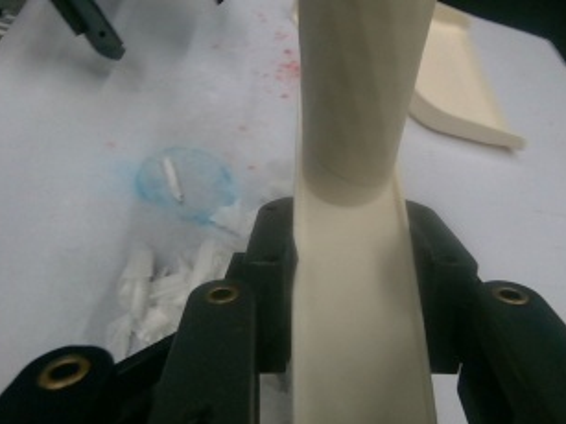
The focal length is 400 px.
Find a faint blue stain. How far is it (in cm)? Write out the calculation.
Location: (203, 176)
Endpoints: (145, 161), (231, 203)
Span in the image = √((231 - 145)² + (203 - 161)²) = 96 px
Actual span ≈ 4.7 cm
Distance from the camera = focal length · actual span / span in the image = 400 · 4.7 / 96 = 19.6 cm
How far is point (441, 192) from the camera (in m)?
0.259
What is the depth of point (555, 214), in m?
0.288
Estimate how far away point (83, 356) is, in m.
0.061
